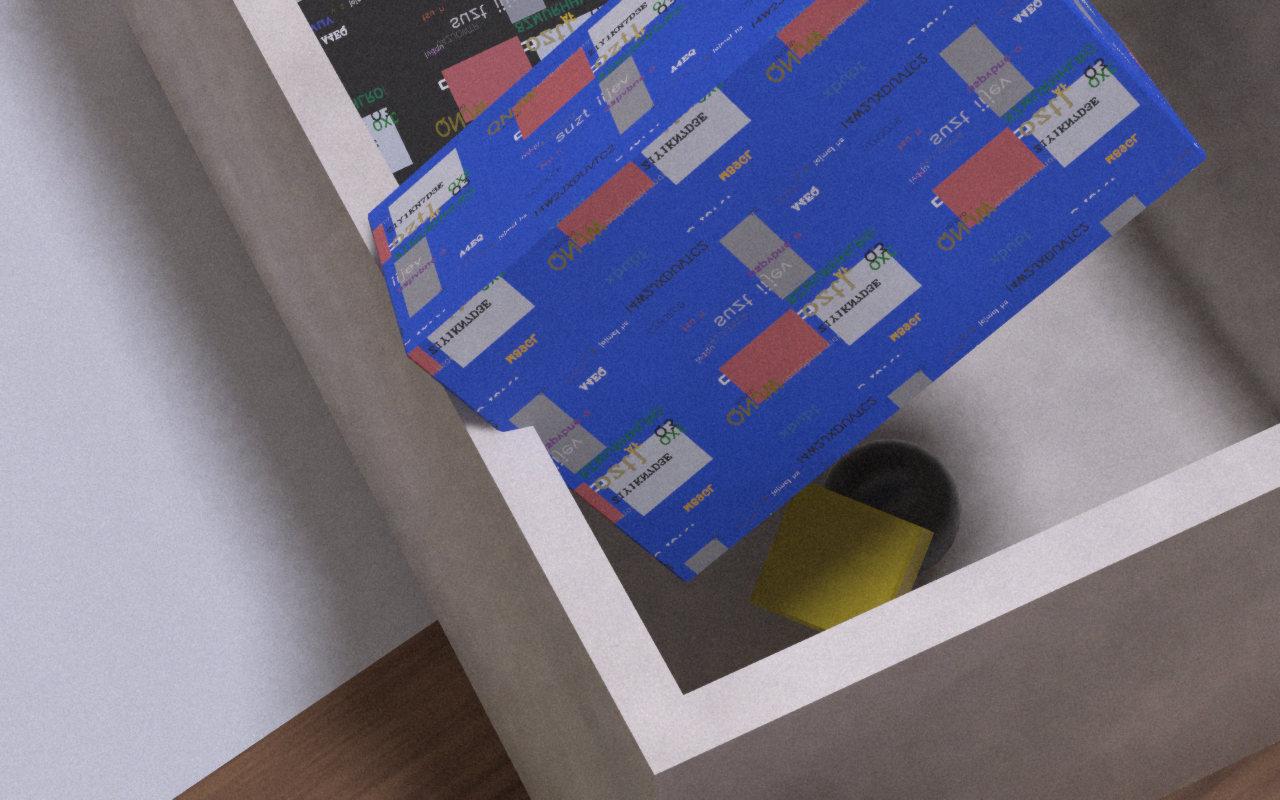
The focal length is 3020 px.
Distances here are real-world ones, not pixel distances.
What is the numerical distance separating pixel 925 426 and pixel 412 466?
17.3 cm

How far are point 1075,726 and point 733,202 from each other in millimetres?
170

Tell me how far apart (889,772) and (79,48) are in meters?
0.399

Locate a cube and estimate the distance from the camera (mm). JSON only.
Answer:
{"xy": [837, 559], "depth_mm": 790}

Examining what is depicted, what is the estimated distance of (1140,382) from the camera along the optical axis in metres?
0.888

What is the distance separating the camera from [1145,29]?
2.818 ft

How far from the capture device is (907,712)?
683 millimetres

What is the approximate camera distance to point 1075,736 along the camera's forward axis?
2.459 feet

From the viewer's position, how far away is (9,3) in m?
0.969

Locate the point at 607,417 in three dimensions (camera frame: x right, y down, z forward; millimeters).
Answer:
(-7, 4, 691)

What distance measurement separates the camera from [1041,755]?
74.9 centimetres

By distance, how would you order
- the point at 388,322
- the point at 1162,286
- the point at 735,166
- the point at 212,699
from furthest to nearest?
the point at 1162,286 > the point at 212,699 > the point at 388,322 > the point at 735,166

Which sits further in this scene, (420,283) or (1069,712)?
(1069,712)

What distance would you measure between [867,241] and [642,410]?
6.5 centimetres

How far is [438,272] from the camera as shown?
0.680 metres

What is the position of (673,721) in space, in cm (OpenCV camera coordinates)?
(0.7, 6.9, 64.9)

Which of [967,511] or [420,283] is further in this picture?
[967,511]

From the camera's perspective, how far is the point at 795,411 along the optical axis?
27.64 inches
